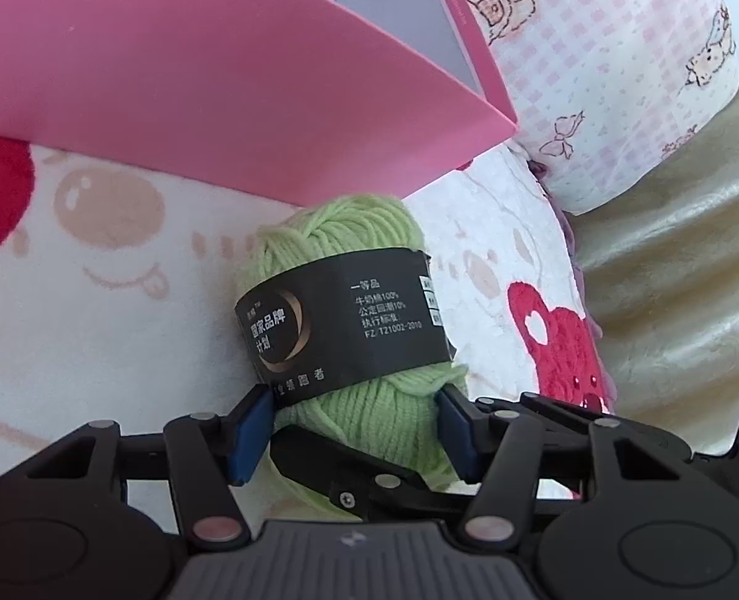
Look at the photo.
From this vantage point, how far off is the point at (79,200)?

15.5 cm

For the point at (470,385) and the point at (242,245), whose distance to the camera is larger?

the point at (470,385)

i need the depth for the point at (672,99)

46.8 cm

